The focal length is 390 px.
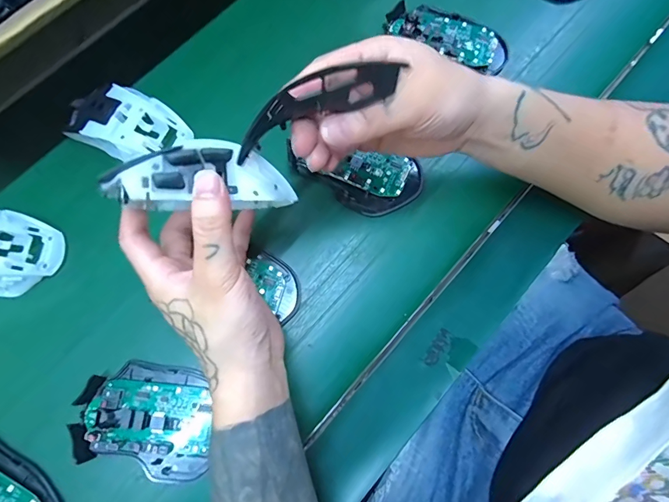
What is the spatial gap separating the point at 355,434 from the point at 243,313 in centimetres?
15.3

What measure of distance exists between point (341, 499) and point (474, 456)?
173 mm

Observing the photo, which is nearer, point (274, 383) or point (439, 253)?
point (274, 383)

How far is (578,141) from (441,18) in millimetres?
192

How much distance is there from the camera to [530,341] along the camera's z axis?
0.437m

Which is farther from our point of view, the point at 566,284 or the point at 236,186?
the point at 566,284

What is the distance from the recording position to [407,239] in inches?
13.11

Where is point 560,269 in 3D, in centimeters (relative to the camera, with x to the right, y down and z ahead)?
(25.6, 2.1, 45.7)

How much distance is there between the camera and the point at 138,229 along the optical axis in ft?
0.777

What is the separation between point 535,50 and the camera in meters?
0.382

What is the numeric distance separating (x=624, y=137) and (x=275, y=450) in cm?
30.4

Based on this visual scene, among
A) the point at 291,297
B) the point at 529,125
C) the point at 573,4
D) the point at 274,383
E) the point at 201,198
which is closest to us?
the point at 201,198

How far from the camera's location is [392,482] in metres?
0.410

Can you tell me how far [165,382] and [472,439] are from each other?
0.309 metres

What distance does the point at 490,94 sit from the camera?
0.809 ft

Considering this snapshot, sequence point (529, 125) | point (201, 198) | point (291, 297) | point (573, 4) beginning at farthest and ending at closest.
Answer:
1. point (573, 4)
2. point (291, 297)
3. point (529, 125)
4. point (201, 198)

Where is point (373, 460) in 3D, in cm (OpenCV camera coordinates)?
(3.0, 16.3, 30.5)

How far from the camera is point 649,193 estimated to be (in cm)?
28.7

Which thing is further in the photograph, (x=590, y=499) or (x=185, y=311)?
(x=590, y=499)

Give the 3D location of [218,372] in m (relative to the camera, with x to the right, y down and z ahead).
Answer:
(-0.066, 0.069, 0.217)

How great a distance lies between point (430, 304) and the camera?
31.8cm

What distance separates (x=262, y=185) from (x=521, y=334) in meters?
0.351

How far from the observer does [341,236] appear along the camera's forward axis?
0.326m
